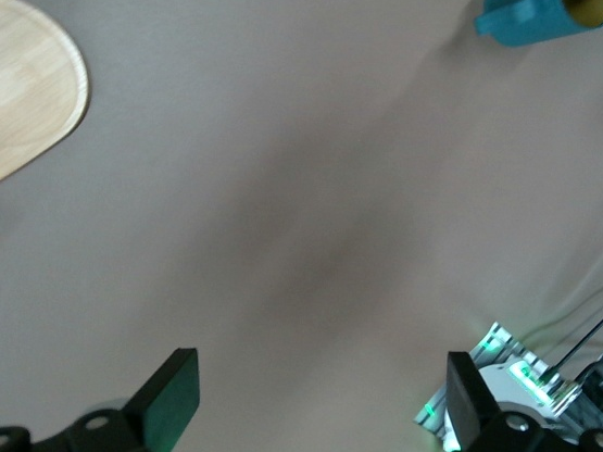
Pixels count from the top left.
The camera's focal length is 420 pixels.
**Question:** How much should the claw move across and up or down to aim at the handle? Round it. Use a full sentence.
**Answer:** Lining up the fingers on the handle means moving them 19 cm right and 24 cm up.

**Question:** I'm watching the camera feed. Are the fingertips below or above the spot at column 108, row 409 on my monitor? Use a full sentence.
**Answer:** The fingertips appear above the spot at column 108, row 409 in the image.

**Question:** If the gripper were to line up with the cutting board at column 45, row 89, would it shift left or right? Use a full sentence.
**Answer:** Measured against the claw, the cutting board lies left.

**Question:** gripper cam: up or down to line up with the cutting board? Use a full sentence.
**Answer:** For pointing at the cutting board, the required shift in the wrist image is up.

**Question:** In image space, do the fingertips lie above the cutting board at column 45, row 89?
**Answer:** No.

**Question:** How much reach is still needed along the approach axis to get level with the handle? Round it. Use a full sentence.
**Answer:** The approach-axis offset between the TCP and the handle is 30 cm.

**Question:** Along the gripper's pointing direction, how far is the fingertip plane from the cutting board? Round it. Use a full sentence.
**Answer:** The remaining forward travel before the fingers are even with the cutting board is 22 cm.

